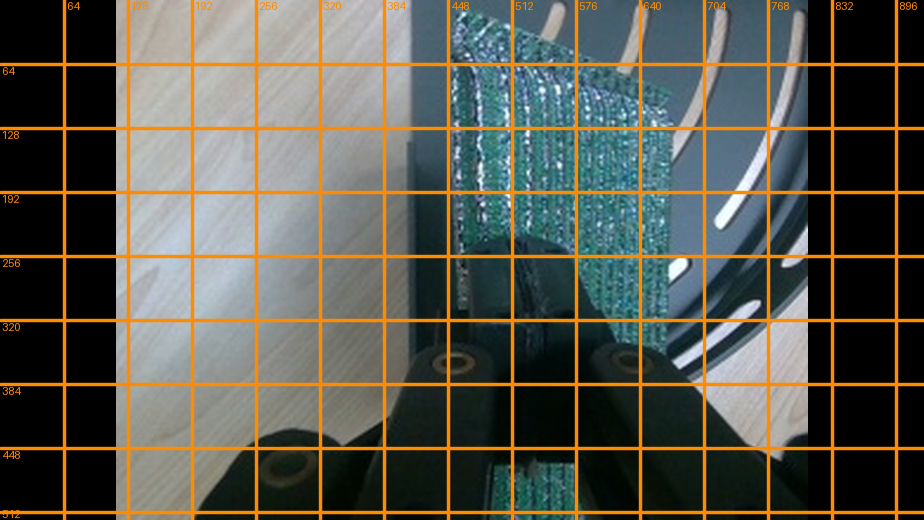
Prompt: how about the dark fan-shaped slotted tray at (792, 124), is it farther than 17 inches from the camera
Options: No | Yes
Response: No

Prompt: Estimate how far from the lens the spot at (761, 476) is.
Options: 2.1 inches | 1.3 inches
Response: 2.1 inches

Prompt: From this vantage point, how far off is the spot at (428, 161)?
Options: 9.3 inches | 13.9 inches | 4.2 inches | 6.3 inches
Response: 9.3 inches

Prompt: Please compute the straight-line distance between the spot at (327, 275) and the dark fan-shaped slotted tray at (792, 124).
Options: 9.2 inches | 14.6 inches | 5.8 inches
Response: 9.2 inches

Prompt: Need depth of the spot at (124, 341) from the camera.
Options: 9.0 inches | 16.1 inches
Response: 9.0 inches

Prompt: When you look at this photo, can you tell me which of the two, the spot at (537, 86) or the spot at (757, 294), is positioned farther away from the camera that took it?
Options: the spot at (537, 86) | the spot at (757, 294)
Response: the spot at (757, 294)

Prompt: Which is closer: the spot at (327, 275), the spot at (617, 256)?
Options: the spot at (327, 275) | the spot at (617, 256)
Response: the spot at (617, 256)

